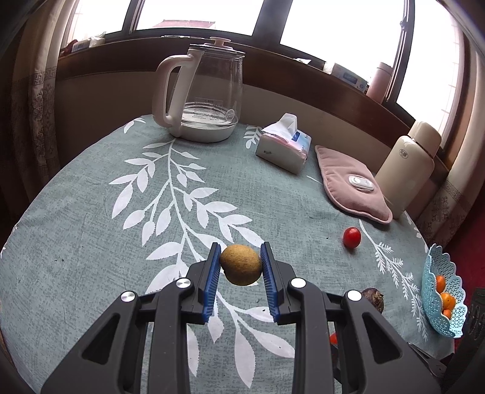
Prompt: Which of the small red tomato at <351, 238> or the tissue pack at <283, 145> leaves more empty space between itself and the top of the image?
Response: The small red tomato.

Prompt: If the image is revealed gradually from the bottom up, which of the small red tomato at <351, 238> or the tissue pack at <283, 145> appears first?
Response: The small red tomato.

